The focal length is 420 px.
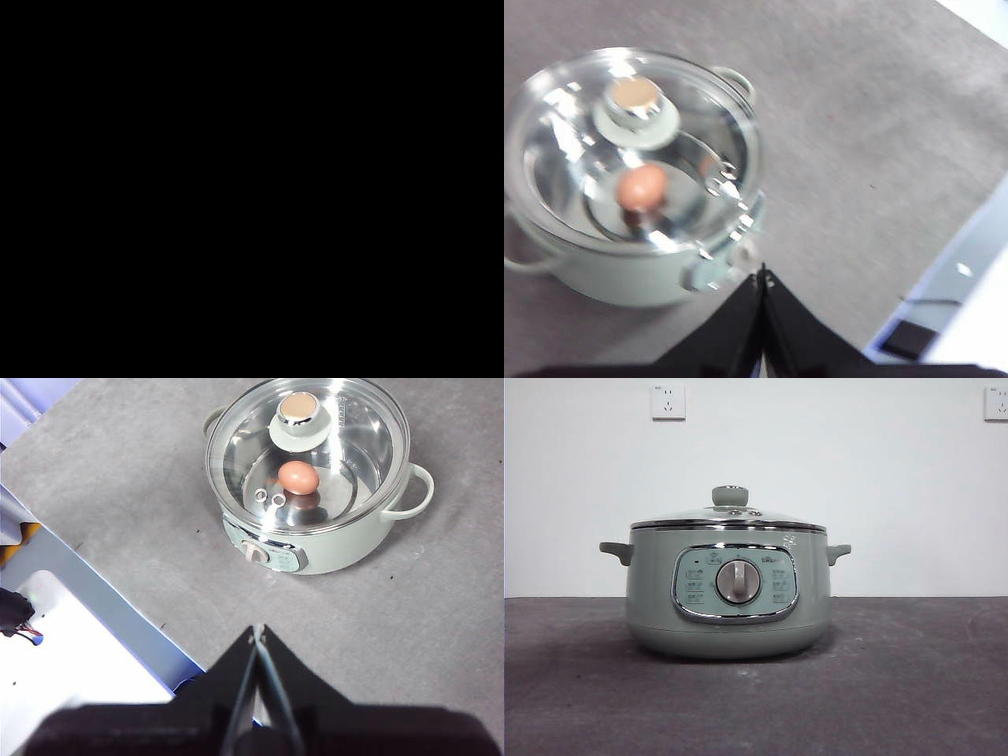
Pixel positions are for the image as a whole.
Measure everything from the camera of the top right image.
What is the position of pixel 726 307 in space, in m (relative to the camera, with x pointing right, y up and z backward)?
(-0.007, -0.029, -0.103)

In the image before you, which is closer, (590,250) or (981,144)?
(590,250)

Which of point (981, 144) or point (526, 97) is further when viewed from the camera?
point (981, 144)

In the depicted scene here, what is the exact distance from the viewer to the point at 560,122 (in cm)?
41.4

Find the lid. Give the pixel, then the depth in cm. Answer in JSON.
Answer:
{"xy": [581, 154], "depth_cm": 43.9}

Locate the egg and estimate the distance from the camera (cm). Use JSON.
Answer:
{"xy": [642, 186], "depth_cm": 42.0}

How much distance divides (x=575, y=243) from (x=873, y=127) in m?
0.490

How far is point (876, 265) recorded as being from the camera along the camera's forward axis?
52.9cm

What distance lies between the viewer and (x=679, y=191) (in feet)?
1.557

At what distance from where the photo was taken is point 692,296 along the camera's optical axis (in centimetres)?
46.5

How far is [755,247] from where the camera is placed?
0.515 meters

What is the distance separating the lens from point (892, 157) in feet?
2.094

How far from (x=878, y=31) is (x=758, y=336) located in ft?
2.657

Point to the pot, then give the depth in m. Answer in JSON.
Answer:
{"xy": [626, 254], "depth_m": 0.336}

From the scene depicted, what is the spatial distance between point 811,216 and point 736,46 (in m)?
0.338

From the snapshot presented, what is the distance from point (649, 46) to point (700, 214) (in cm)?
37.3

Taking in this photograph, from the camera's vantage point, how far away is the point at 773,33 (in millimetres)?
751

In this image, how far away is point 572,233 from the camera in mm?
338

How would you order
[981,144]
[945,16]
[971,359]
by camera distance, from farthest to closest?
[945,16], [981,144], [971,359]

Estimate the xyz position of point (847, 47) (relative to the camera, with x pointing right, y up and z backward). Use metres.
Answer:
(0.166, 0.258, -0.767)
